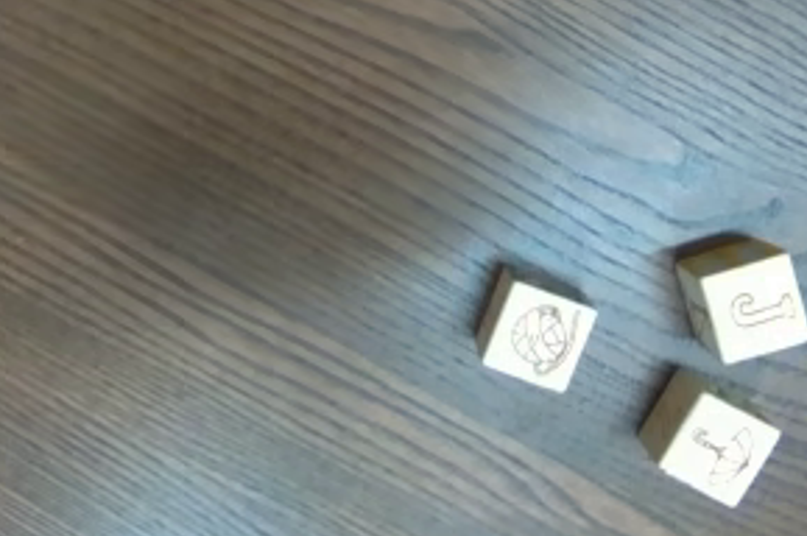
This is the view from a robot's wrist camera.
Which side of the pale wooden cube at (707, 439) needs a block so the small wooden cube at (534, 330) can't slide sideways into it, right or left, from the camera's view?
left
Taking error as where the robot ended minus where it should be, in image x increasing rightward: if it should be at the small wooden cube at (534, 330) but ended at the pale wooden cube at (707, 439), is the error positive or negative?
positive
